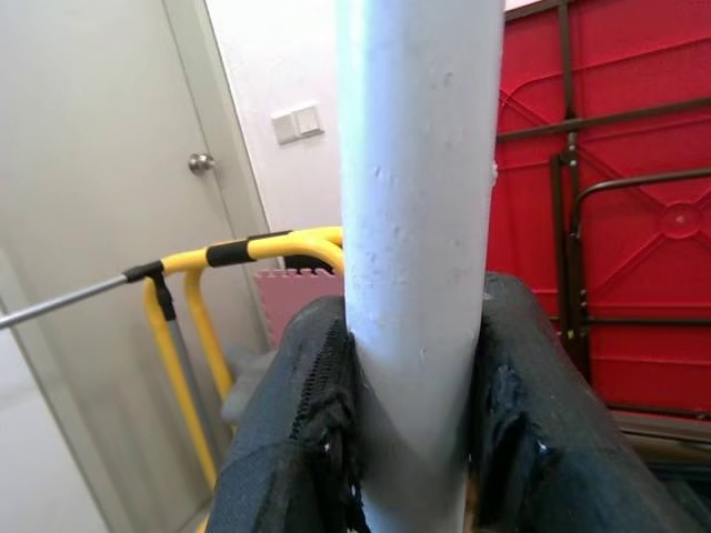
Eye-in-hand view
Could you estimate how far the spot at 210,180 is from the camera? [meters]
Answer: 1.294
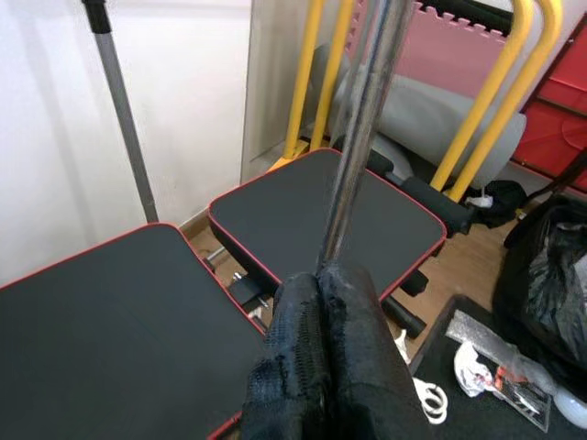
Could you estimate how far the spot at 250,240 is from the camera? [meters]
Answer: 0.502
